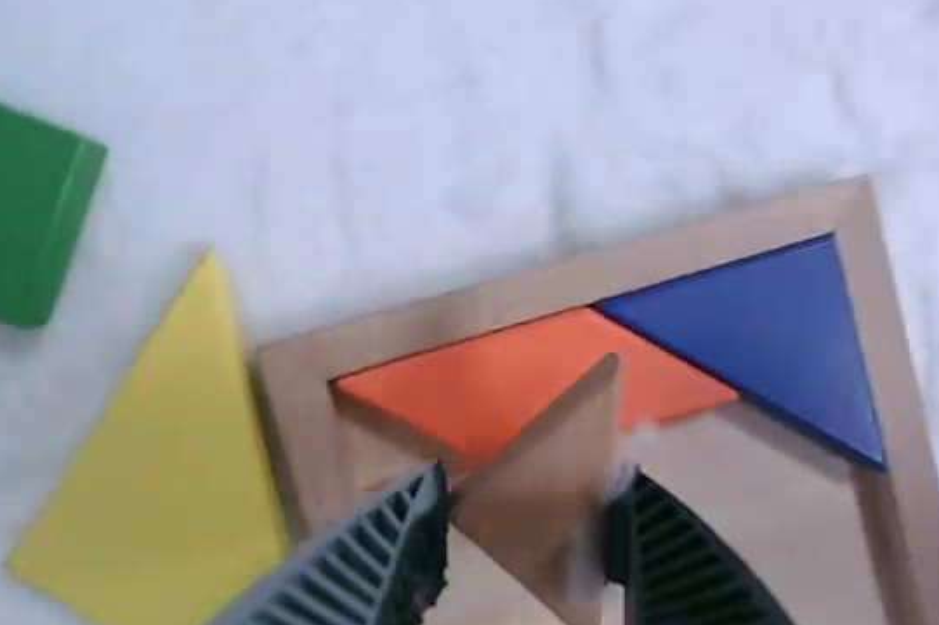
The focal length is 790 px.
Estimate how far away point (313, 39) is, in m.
0.138
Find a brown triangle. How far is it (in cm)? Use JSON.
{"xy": [530, 507], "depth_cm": 11.9}
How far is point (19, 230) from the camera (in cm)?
13.4
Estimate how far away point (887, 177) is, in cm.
14.6
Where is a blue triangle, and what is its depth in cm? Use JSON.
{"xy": [764, 322], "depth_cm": 14.3}
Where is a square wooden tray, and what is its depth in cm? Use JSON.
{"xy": [332, 455], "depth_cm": 14.3}
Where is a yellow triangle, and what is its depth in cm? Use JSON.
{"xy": [158, 521], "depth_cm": 14.0}
